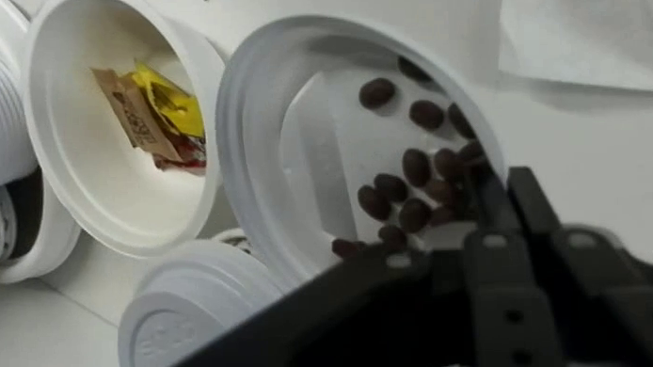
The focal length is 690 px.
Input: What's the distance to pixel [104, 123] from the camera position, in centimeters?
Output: 44.5 centimeters.
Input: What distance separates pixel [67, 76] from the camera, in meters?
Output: 0.424 meters.
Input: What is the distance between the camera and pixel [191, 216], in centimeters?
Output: 37.3 centimeters.
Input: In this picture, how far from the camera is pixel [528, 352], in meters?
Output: 0.091 meters.
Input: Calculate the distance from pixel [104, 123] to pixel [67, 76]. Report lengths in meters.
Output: 0.038 meters.
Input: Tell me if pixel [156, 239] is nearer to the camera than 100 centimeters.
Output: Yep.
